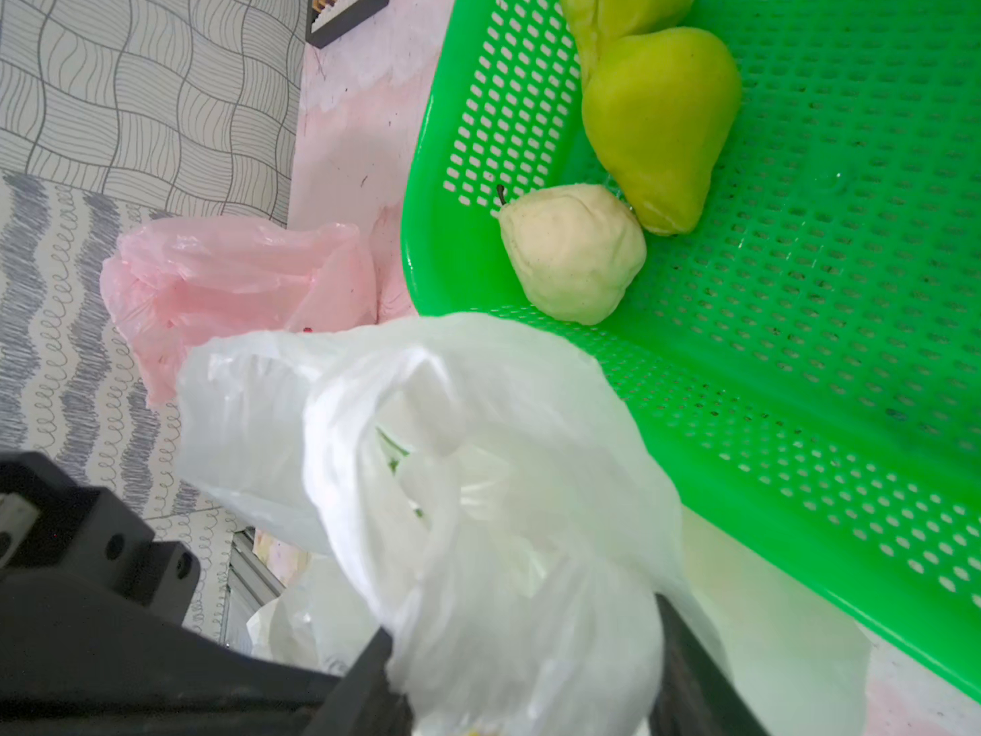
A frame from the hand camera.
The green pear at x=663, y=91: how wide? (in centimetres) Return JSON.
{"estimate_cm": 7.1}
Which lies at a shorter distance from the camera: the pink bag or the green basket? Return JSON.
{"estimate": "green basket"}
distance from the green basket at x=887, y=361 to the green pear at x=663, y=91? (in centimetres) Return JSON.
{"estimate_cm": 14.8}
